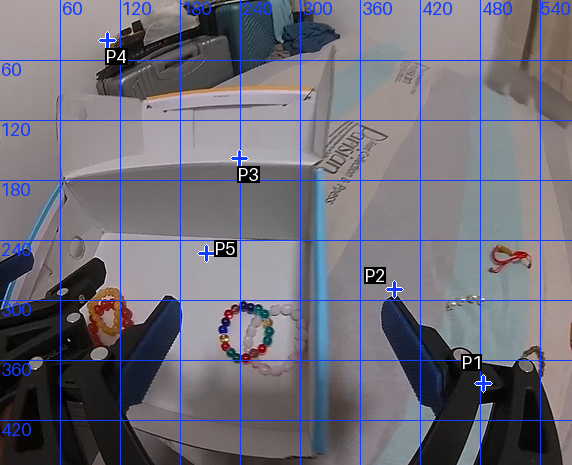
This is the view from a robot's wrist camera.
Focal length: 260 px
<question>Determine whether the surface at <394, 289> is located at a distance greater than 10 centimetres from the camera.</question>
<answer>Yes.</answer>
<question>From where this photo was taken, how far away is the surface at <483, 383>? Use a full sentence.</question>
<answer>The surface at <483, 383> has a depth from the camera of 5.2 centimetres.</answer>
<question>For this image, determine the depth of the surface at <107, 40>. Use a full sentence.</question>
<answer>The surface at <107, 40> sits 56.2 centimetres from the camera.</answer>
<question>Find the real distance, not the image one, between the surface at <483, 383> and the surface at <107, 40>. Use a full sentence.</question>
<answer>The real-world distance between the surface at <483, 383> and the surface at <107, 40> is approximately 111.5 centimetres.</answer>
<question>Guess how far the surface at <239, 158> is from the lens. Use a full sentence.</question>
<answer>The surface at <239, 158> sits 24.3 centimetres from the camera.</answer>
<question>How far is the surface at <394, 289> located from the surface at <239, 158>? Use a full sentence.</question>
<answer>The distance separating the surface at <394, 289> and the surface at <239, 158> is roughly 22.4 centimetres.</answer>
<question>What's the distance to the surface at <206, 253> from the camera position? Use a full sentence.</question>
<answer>The distance from the camera to the surface at <206, 253> is 32.1 centimetres.</answer>
